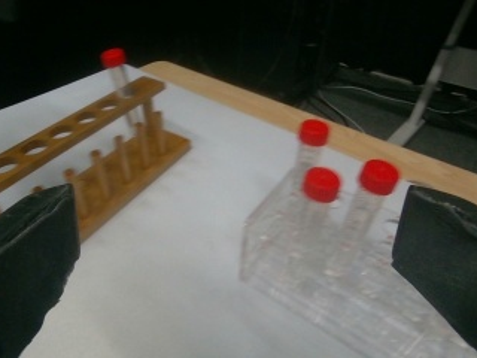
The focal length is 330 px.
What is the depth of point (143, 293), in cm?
27.0
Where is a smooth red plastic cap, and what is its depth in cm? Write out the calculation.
Position in the image: (313, 130)
Edge pixels: (300, 132), (328, 132)
Size in the image = 328 − 300 = 28 px
True size ≈ 1.9 cm
Distance = focal length × true size ÷ size in the image = 330 × 1.9 ÷ 28 = 22.4 cm
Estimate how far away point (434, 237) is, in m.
0.075
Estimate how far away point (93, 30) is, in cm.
113.5
